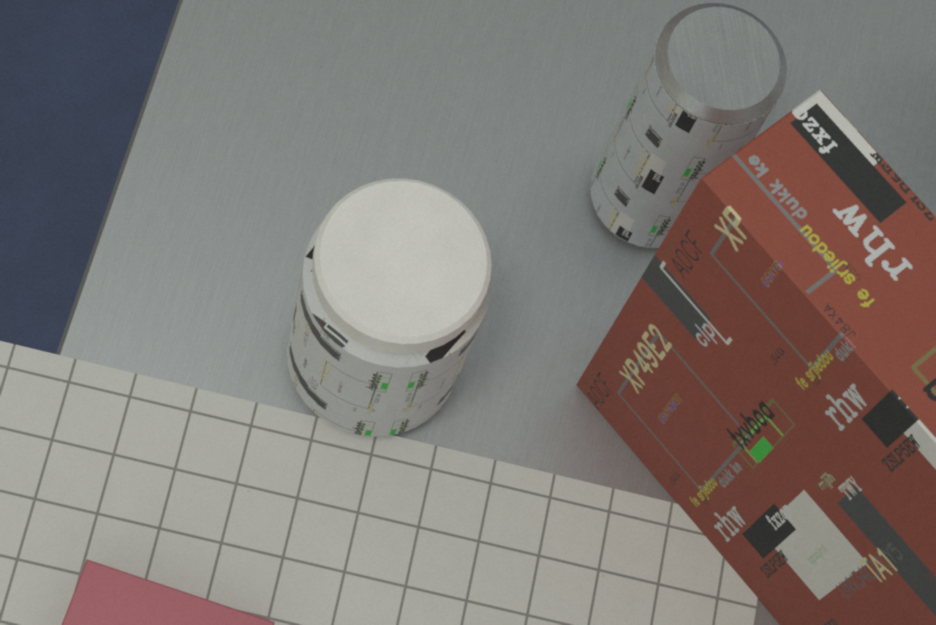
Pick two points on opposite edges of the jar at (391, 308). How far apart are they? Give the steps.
Physical size ≈ 7.0 cm
Edge pixels: (300, 280), (475, 334)
Size in pixels = √((475 - 300)² + (334 - 280)²) = 183 px
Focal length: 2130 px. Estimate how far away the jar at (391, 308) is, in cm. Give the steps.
Depth = focal length × physical size / size in pixels = 2130 × 7.0 / 183 = 81.5 cm
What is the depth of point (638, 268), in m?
0.942
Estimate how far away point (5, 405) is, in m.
0.875
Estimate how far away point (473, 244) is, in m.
0.808
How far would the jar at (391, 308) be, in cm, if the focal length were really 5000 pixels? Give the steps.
Depth = focal length × physical size / size in pixels = 5000 × 7.0 / 183 = 191.3 cm
